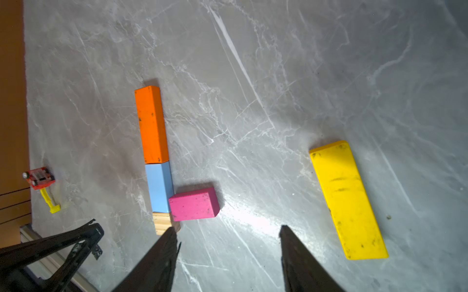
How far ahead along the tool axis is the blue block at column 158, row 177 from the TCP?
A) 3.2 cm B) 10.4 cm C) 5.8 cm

B)

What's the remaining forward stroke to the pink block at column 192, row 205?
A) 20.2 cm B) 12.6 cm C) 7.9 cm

C)

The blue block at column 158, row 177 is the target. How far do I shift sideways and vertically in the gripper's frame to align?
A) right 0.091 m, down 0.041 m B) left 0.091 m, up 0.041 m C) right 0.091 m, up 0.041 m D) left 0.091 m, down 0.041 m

D)

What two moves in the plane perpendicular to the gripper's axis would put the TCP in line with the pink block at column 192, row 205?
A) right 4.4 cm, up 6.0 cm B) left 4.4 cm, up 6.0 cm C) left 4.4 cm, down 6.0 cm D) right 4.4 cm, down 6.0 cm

C)

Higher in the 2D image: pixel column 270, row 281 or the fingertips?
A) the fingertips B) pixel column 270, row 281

A)

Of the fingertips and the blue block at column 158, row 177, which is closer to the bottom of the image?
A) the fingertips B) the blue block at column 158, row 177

A)

